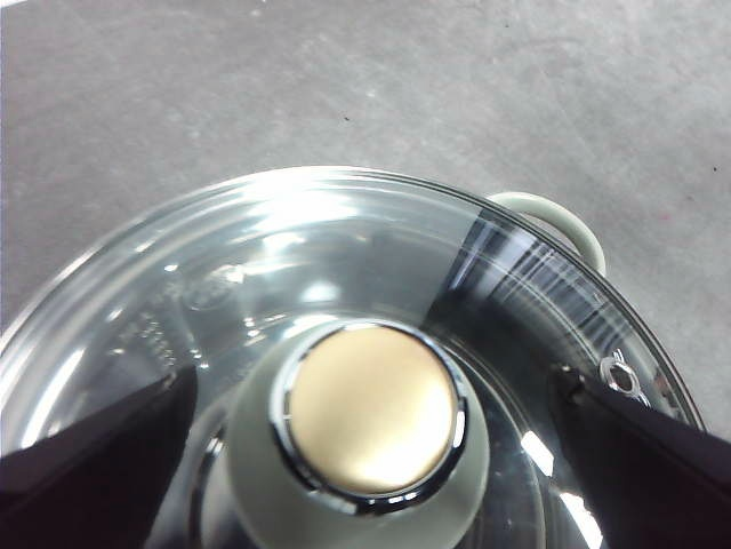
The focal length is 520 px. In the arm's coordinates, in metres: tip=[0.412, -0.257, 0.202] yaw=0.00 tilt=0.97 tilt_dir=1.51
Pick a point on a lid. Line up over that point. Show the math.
Lid: at (257, 260)
Spot straight below the gripper: (373, 380)
Gap right in the picture ~ -0.047 m
Gap up in the picture ~ 0.083 m
Picture right, in the arm's axes = (cos(yaw), sin(yaw)) = (cos(0.00), sin(0.00)) = (1.000, 0.000)
Picture up, in the arm's axes = (-sin(yaw), cos(yaw)) = (0.000, 1.000)
Move = gap right * picture right + gap up * picture up = -0.047 * (1.000, 0.000) + 0.083 * (0.000, 1.000) = (-0.047, 0.083) m
Target = tip + move = (0.412, -0.257) + (-0.047, 0.083) = (0.365, -0.174) m
Length of the move = sqrt((-0.047)**2 + 0.083**2) = 0.095 m
Lined up before the move (within 0.02 m)? 0.095 >= 0.02, so no
